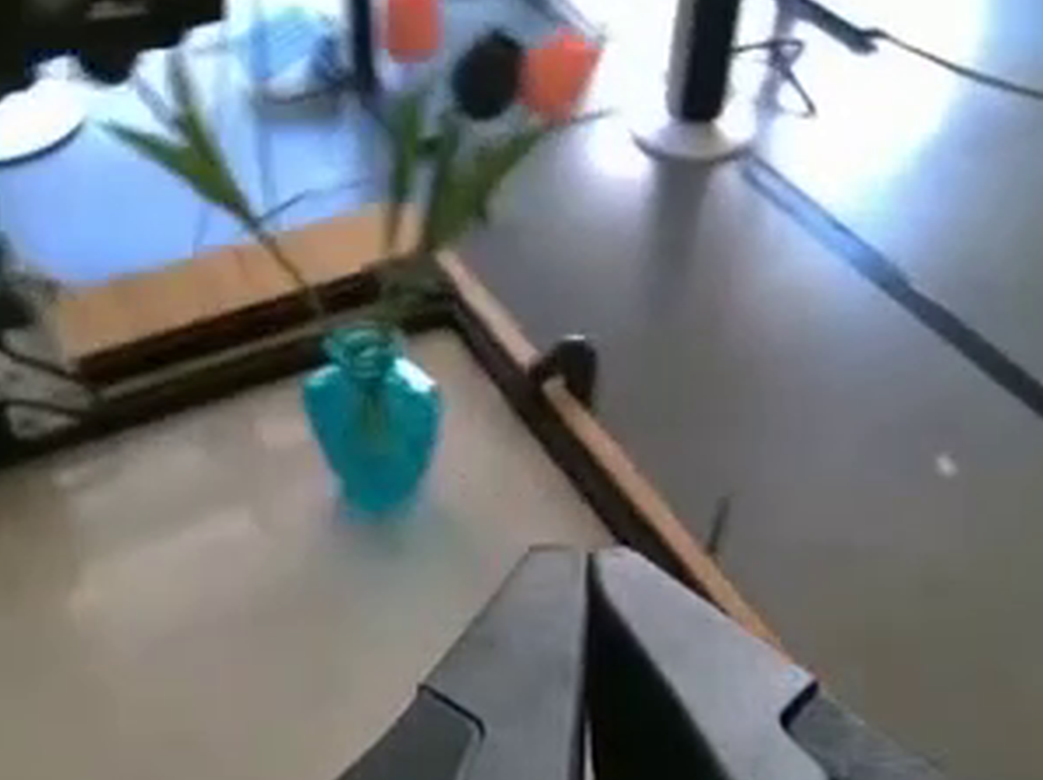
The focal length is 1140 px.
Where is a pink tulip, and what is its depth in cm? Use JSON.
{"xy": [561, 61], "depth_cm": 59.0}
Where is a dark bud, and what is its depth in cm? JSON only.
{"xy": [484, 82], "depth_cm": 57.5}
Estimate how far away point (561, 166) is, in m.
2.694
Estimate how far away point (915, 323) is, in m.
2.283
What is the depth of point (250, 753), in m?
0.630
